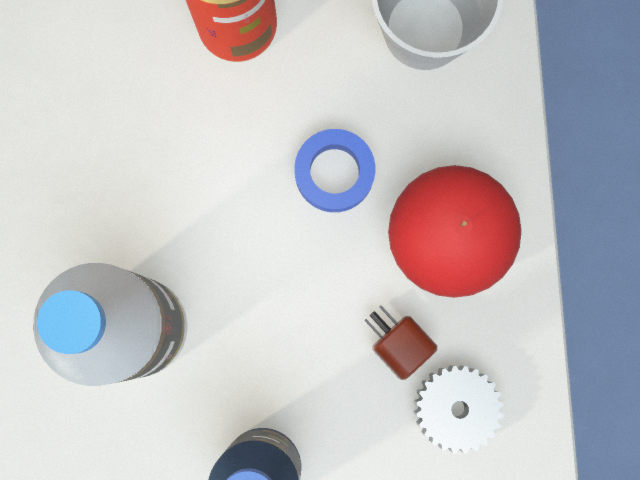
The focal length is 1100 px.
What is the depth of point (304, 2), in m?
0.735
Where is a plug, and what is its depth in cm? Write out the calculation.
Location: (402, 344)
Edges: (378, 356), (414, 322)
Span in pixels = √((414 − 378)² + (356 − 322)²) = 50 px
Physical span ≈ 3.1 cm
Depth = focal length × physical span / span in pixels = 1100 × 3.1 / 50 = 68.2 cm
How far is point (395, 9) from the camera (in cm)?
73.0
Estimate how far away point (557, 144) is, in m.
1.439
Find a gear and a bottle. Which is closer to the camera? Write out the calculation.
Gear: pixel (473, 414), depth ≈ 68.7 cm
Bottle: pixel (108, 325), depth ≈ 54.1 cm
Compare the depths: 54.1 < 68.7
Closer to the camera: bottle
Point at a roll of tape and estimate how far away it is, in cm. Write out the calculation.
Location: (347, 146)
Edges: (335, 129), (335, 212)
Span in pixels = 212 − 129 = 83 px
Physical span ≈ 5.4 cm
Depth = focal length × physical span / span in pixels = 1100 × 5.4 / 83 = 71.6 cm
